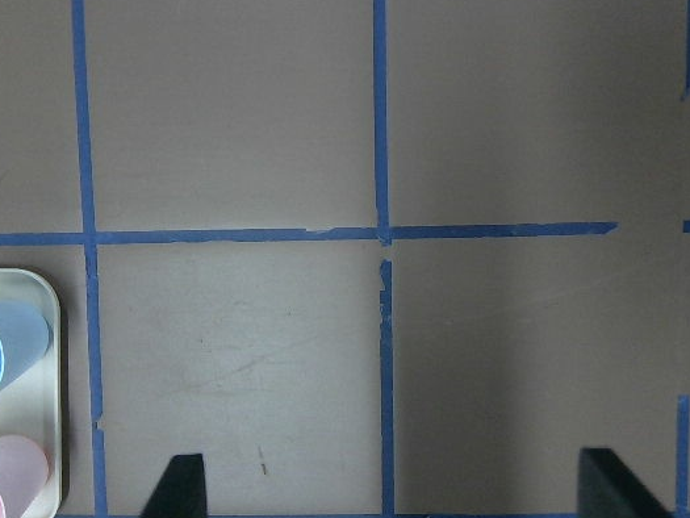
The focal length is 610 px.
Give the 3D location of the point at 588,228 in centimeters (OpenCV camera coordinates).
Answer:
(19.4, -2.5, 48.4)

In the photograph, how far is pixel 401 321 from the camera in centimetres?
49.5

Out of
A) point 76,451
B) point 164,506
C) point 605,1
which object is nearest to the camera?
point 164,506

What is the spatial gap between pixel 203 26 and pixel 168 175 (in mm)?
120

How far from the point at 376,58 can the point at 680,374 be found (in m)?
0.352

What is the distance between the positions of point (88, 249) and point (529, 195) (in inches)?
14.08

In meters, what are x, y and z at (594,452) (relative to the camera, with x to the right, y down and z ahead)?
(0.058, 0.045, 0.141)

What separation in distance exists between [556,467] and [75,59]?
0.510m

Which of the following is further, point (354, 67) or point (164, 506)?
point (354, 67)

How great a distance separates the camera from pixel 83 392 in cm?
50.6

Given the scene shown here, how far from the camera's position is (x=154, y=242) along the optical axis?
1.616ft

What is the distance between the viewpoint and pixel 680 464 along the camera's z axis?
0.502 m

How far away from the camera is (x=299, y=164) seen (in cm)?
48.4

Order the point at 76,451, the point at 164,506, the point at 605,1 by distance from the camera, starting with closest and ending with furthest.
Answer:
the point at 164,506
the point at 605,1
the point at 76,451

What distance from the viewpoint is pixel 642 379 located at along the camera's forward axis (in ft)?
1.626

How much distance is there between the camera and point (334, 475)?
0.509m

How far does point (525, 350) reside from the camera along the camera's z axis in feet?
1.624

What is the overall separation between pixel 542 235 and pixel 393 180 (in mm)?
127

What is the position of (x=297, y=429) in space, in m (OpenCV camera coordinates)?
(-0.039, 0.140, 0.506)

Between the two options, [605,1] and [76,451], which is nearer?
[605,1]

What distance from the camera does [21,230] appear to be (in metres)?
0.493

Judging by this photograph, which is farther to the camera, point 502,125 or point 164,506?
point 502,125

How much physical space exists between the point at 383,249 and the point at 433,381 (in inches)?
4.58
